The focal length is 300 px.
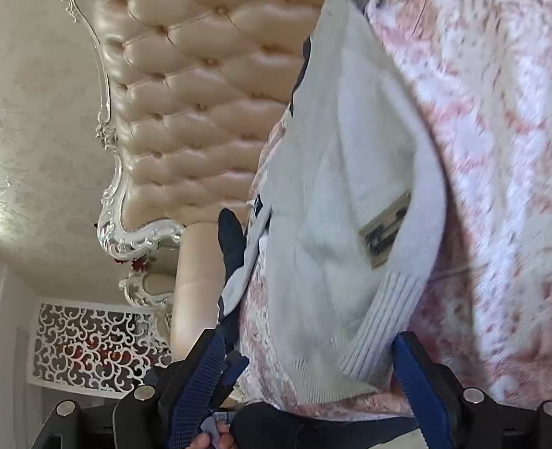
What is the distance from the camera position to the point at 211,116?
720mm

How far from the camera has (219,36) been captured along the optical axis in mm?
538

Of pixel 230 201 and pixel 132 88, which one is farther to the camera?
pixel 230 201

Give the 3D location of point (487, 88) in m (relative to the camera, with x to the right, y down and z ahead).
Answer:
(0.091, -0.064, 0.096)

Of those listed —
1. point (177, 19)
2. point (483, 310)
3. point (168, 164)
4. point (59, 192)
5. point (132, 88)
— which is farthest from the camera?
point (59, 192)

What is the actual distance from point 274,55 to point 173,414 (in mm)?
662

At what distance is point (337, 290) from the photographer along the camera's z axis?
198 millimetres

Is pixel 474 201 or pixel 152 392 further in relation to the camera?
pixel 474 201

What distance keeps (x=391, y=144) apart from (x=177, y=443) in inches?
6.45

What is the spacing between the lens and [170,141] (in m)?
0.798

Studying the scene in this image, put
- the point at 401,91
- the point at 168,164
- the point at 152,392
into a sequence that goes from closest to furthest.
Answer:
the point at 152,392 < the point at 401,91 < the point at 168,164

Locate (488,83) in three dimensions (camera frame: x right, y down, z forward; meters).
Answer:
(0.091, -0.067, 0.095)

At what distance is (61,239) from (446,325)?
2.164 meters

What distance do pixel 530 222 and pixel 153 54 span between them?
2.485 ft

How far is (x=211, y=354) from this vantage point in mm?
98

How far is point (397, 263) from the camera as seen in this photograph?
11.4cm

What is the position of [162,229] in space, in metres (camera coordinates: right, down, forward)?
(-0.445, 0.014, 1.099)

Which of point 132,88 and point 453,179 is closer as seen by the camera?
point 453,179

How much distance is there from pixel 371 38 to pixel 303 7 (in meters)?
0.432

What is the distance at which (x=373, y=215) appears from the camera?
6.37 inches

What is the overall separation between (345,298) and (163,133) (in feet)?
2.524

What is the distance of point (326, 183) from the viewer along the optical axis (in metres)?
0.211

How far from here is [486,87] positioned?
96mm
